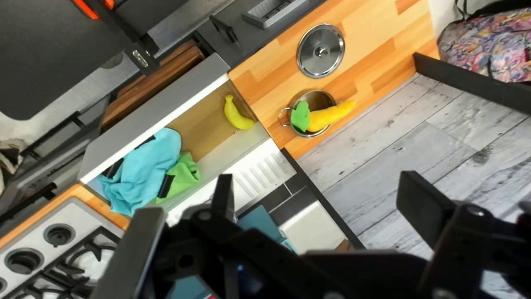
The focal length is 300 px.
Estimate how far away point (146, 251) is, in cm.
9.3
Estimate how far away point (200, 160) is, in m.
0.721
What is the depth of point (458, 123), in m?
0.529
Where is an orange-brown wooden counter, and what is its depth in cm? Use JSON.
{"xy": [373, 37], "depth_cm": 59.9}
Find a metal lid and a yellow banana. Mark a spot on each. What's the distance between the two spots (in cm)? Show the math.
Metal lid: at (320, 50), depth ≈ 57.3 cm
Yellow banana: at (237, 113), depth ≈ 67.9 cm
Offset in the image plane ≈ 19.6 cm
Depth offset = 67.9 - 57.3 = 10.6 cm
Distance = √(offset in the image plane² + depth offset²) = √(19.6² + 10.6²) = 22.3 cm
